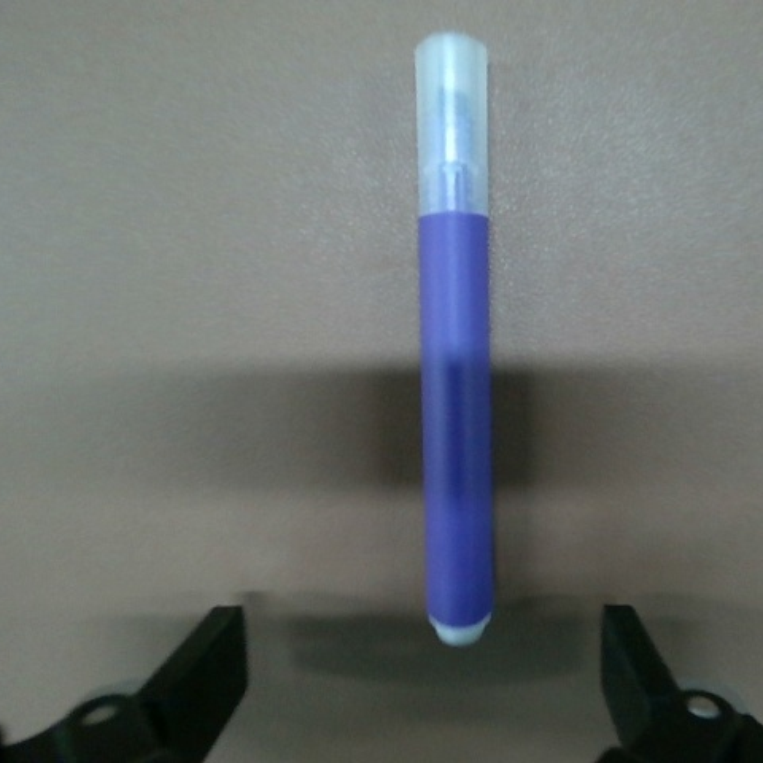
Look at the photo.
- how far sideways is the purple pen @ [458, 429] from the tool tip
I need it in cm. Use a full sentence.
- The TCP must translate sideways to align with the purple pen @ [458, 429], by 1.0 cm to the right.
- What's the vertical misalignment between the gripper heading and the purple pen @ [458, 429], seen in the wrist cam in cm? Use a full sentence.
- The vertical component of the purple pen @ [458, 429]'s offset from the gripper axis, in the wrist image, is 5.7 cm up.
